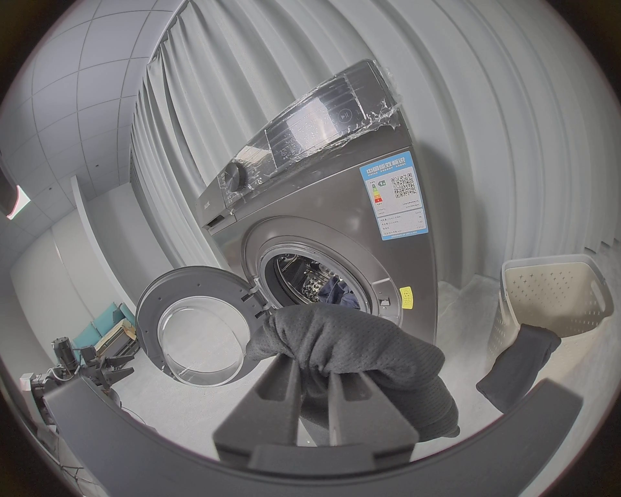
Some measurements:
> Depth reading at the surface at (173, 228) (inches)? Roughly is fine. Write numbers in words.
Sixty-eight inches
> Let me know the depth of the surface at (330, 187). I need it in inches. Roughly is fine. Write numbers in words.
Nine inches
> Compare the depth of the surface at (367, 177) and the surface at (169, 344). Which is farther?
The surface at (169, 344)
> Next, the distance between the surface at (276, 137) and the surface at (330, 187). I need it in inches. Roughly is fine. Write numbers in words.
Five inches
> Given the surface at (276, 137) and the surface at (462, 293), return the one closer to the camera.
The surface at (276, 137)
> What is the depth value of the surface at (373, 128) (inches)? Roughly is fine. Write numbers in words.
Six inches
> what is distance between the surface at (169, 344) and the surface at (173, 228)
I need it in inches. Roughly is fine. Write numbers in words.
Seventy-six inches
